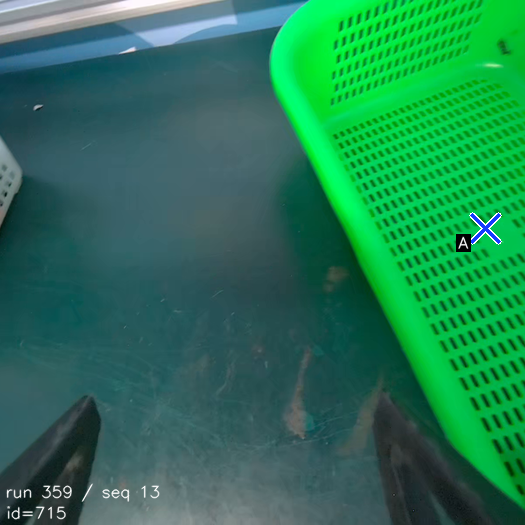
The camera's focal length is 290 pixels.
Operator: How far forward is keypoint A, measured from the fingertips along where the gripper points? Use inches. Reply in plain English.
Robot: Still 5.7 inches.
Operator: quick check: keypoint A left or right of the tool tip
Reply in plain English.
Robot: For keypoint A, it's right.
